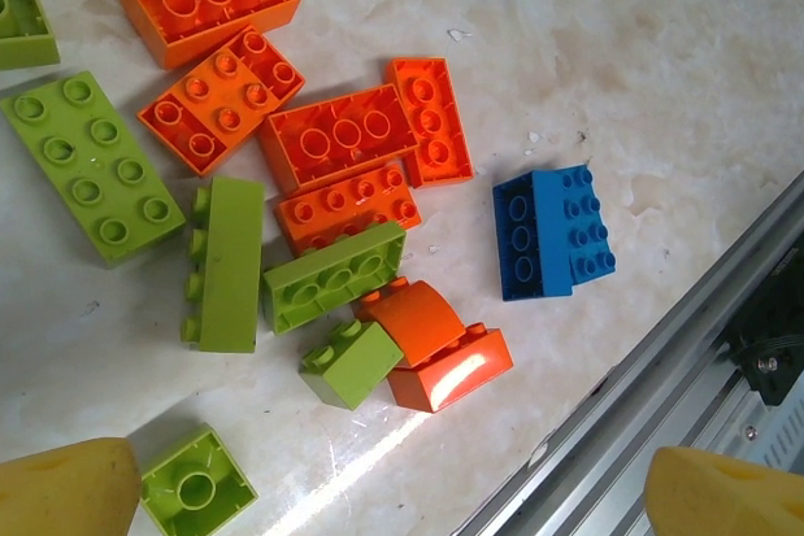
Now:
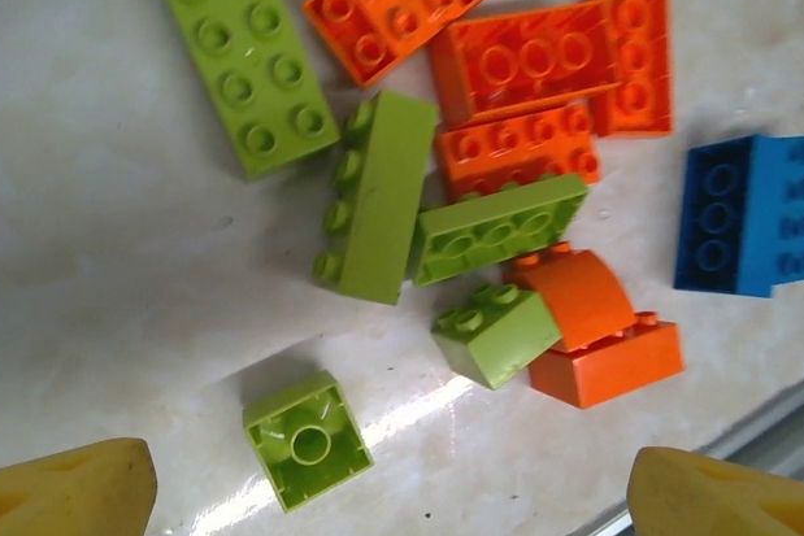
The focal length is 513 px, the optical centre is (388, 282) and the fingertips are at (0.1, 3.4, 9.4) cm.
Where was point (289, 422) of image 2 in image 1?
[176, 476]
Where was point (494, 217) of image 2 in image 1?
[329, 265]
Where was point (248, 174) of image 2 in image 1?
[107, 261]
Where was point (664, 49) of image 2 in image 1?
[454, 113]
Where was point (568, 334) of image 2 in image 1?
[409, 352]
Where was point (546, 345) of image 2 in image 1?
[391, 365]
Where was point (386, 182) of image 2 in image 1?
[229, 250]
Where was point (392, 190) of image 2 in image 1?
[236, 256]
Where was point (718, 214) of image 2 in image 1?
[522, 235]
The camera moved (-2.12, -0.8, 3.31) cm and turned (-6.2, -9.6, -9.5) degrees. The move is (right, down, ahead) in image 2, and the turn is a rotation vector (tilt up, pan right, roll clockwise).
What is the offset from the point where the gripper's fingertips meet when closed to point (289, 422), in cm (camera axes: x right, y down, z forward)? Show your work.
In image 1: (176, 476)
Lens distortion: small
Without the rotation = (176, 476) rotated by (6.2, 9.6, 9.5) degrees = (254, 379)
Parallax in y = 379 - 422 = -43 px
Pixels from centre = 379 - 282 = 97 px
Depth = (focal length · move down - pixels from centre · move ahead) / parallax = (513 · (-0.8) - 97 · 3.31) / (-43) = (-410.4 - 321.07) / (-43) = -731.47 / (-43) = 17.0 cm
Right of the camera = (x - centre x) · depth / focal length = (289 - 388) · 17.0 / 513 = -3.3 cm
Down from the camera = (y - centre y) · depth / focal length = (422 - 282) · 17.0 / 513 = 4.6 cm
Offset = (right, down, depth) - fingertips = (-3.3, 4.6, 17.0) - (0.1, 3.4, 9.4) = (-3.4, 1.2, 7.6) cm
Between the fingers? no
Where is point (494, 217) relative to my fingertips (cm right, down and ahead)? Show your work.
In image 1: (329, 265)
Lens distortion: small
Without the rotation = (329, 265) rotated by (6.2, 9.6, 9.5) degrees = (423, 207)
Parallax in x = 423 - 494 = -71 px
Pixels from centre = 423 - 388 = 35 px
Depth = (focal length · move right - pixels from centre · move ahead) / parallax = (513 · (-2.12) - 35 · 3.31) / (-71) = (-1087.56 - 115.85) / (-71) = -1203.41 / (-71) = 16.9 cm
Right of the camera = (x - centre x) · depth / focal length = (494 - 388) · 16.9 / 513 = 3.5 cm
Down from the camera = (y - centre y) · depth / focal length = (217 - 282) · 16.9 / 513 = -2.1 cm
Offset = (right, down, depth) - fingertips = (3.5, -2.1, 16.9) - (0.1, 3.4, 9.4) = (3.4, -5.5, 7.5) cm
Between the fingers? no
